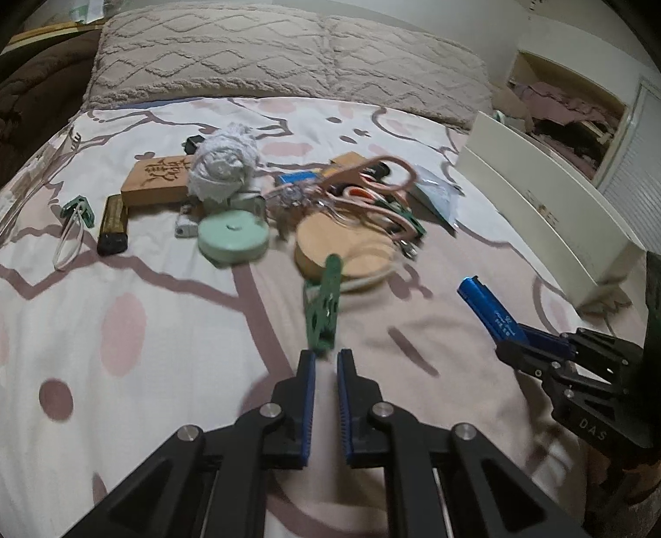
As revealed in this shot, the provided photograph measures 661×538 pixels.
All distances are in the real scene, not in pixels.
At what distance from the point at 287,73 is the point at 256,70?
0.256 ft

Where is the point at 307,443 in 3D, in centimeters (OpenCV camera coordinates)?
(-0.6, 4.9, 6.4)

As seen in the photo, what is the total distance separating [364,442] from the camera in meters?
0.064

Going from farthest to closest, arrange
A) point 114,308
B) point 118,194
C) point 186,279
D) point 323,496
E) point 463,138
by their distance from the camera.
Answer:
1. point 463,138
2. point 118,194
3. point 186,279
4. point 114,308
5. point 323,496

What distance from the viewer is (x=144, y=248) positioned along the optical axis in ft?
0.485

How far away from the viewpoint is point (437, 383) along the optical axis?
0.423 feet

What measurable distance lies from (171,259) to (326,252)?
9.9cm

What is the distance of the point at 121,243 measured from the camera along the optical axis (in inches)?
5.47

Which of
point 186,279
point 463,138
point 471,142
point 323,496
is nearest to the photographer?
point 323,496

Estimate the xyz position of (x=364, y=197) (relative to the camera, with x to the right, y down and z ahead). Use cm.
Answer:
(3.2, -6.7, 24.3)

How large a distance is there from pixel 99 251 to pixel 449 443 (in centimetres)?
21.2

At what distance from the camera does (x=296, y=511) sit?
0.232 feet

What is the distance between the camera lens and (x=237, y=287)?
0.481ft

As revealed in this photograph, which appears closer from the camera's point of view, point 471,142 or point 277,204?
point 277,204

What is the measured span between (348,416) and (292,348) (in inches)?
2.30

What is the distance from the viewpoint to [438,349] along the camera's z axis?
0.146 m

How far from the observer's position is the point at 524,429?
0.111m

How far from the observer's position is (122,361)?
92 mm

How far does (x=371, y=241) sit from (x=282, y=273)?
0.064 meters

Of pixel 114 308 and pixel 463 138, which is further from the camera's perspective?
pixel 463 138

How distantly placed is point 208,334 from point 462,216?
0.891ft

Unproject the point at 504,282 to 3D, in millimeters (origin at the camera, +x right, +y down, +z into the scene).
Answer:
(157, 9, 204)
